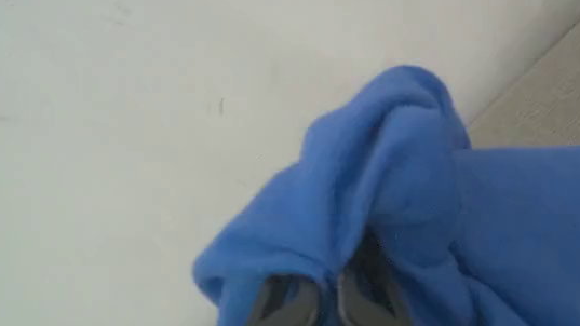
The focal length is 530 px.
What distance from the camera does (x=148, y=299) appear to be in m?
0.504

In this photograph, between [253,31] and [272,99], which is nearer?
[253,31]

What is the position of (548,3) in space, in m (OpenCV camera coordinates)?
(0.301, -0.187, 0.589)

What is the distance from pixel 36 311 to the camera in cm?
44.6

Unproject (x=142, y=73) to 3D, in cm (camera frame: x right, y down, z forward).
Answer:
(-10.2, -6.3, 38.3)

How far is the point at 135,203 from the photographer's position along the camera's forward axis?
439 millimetres

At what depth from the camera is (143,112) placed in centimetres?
40.0

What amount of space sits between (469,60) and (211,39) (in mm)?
307

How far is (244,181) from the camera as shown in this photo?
1.601 ft

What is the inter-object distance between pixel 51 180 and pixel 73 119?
0.162 feet

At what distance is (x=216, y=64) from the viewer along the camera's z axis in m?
0.408

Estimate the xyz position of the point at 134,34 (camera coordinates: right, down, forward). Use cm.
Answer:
(-10.2, -8.6, 36.4)

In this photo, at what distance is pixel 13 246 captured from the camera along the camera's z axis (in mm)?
404

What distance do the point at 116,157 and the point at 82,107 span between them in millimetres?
49

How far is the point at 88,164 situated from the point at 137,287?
141 mm

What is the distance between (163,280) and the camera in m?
0.501

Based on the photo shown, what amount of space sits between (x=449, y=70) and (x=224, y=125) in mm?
259

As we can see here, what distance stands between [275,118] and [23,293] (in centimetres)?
23.9

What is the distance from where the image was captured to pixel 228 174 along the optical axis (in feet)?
1.551
